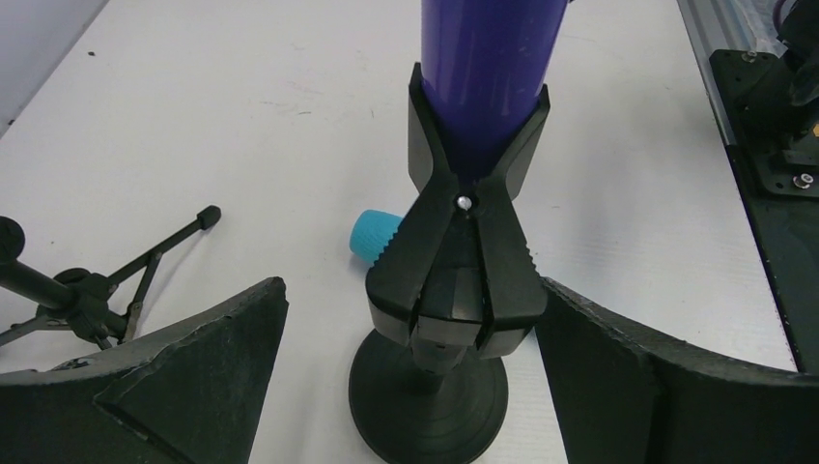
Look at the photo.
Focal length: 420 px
Q1. Tell me the distance from the viewpoint to the purple plastic microphone at 487,38. A rough figure will do. Tell me briefly.
A1. Approximately 9 cm.

Q2. How far is the stand at 72,295 from where the fingertips are? A rough figure will do. Tell me briefly.
A2. Estimated at 22 cm.

